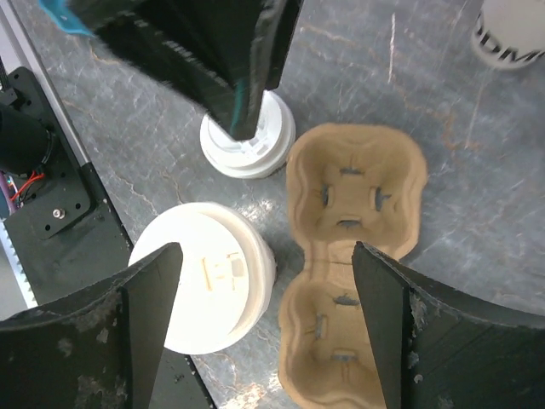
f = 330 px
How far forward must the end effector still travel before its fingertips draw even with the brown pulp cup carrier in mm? 124 millimetres
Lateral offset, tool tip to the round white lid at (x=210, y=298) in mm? 32 millimetres to the left
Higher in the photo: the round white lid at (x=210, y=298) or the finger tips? the finger tips
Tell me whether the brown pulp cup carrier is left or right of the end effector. right
